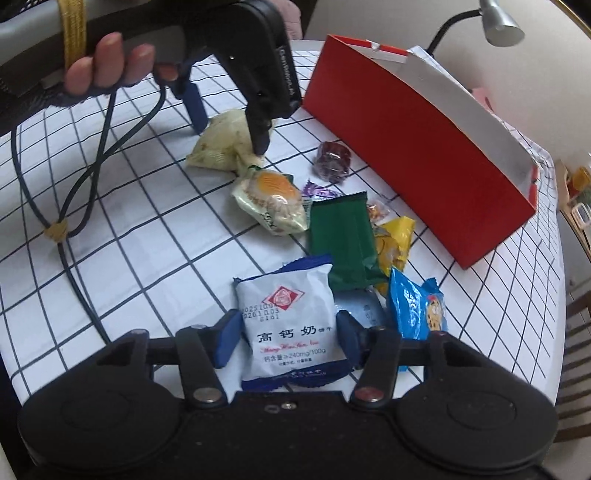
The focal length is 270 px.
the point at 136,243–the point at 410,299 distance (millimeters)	191
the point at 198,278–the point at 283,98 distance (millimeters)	131
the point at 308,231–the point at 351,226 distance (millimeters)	35
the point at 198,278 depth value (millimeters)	179
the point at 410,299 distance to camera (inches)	6.3
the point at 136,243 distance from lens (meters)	0.177
